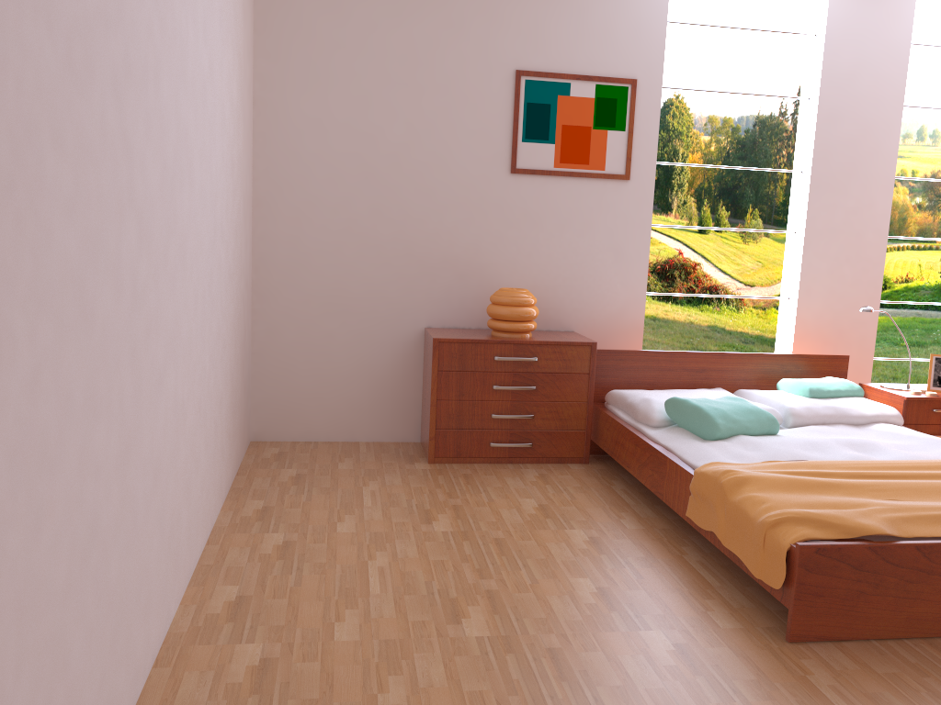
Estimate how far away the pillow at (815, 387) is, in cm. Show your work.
Edge pixels: (776, 387), (862, 387)
Physical size ≈ 43.3 cm
Apparent size = 862 − 776 = 86 px
Focal length ≈ 810 px
Distance = focal length × physical size / apparent size = 810 × 43.3 / 86 = 407.8 cm
